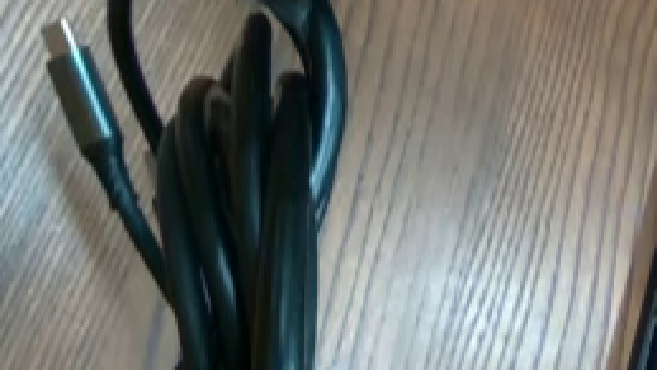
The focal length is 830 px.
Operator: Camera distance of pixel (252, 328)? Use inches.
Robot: That's 3.7 inches.
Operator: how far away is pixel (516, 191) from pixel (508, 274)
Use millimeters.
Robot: Around 34 millimeters.
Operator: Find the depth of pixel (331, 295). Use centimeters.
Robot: Looks like 30.4 centimeters.
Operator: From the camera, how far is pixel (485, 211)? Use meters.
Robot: 0.333 meters or so.
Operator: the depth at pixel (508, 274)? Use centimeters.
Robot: Maybe 33.3 centimeters.
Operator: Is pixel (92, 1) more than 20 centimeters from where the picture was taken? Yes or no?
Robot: yes
